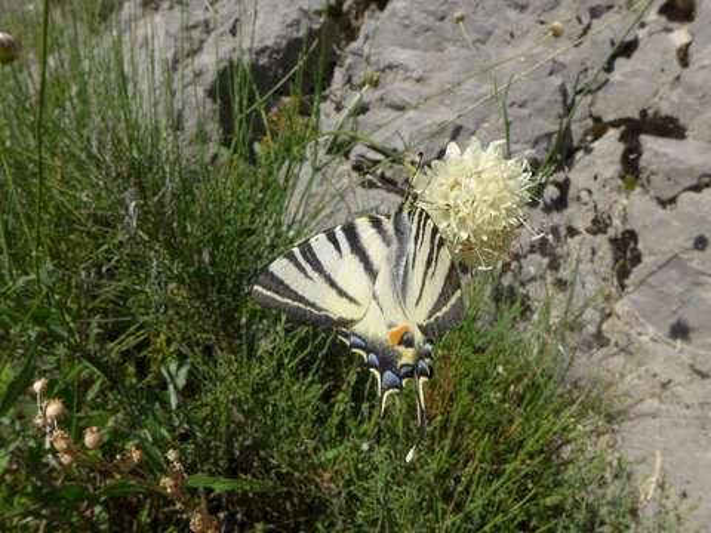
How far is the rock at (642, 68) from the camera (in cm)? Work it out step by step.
Endpoints: (667, 32), (606, 121)
Physical span ≈ 3.8 cm
Span in pixels = √((667 - 606)² + (121 - 32)²) = 108 px
Focal length ≈ 1100 px
Distance = focal length · physical span / span in pixels = 1100 · 3.8 / 108 = 38.7 cm
